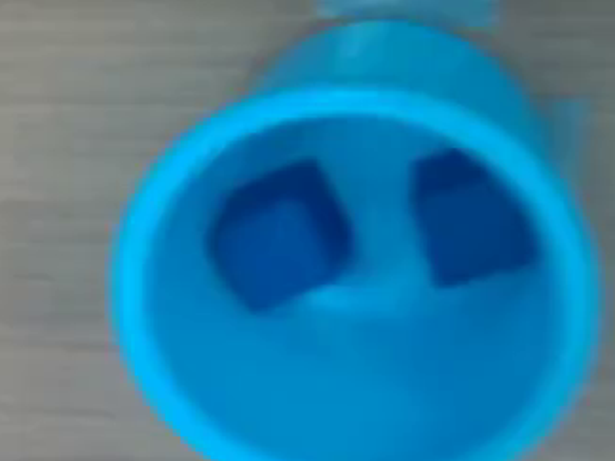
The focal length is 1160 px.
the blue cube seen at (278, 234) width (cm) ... 3.5
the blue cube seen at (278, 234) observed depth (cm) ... 27.5
